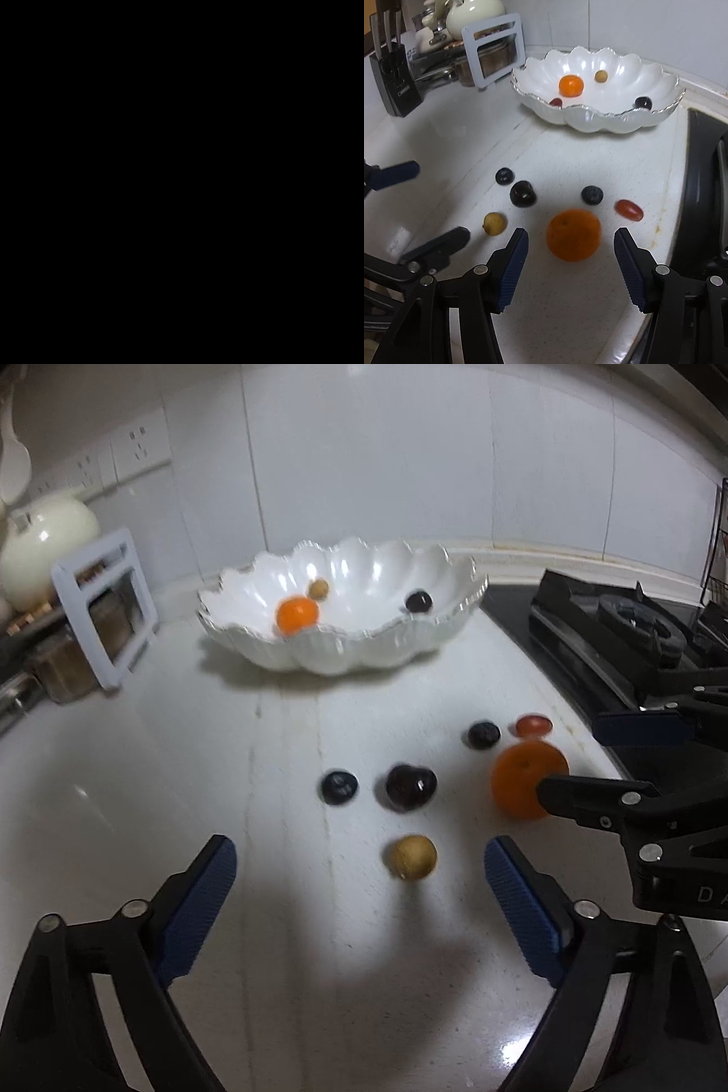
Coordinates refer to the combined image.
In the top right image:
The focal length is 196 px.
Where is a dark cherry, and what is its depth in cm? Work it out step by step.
Pixel: (522, 194)
Endpoints: (516, 182), (527, 207)
Size in pixels = √((527 - 516)² + (207 - 182)²) = 27 px
True size ≈ 2.8 cm
Distance from the camera = focal length · true size / size in pixels = 196 · 2.8 / 27 = 20.3 cm
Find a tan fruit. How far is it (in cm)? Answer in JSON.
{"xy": [600, 75], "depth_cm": 36.2}
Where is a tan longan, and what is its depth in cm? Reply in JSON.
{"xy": [494, 223], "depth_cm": 17.1}
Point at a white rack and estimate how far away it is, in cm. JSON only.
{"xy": [495, 48], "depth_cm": 37.5}
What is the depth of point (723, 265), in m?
0.141
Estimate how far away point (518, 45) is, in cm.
42.0
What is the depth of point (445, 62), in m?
0.474
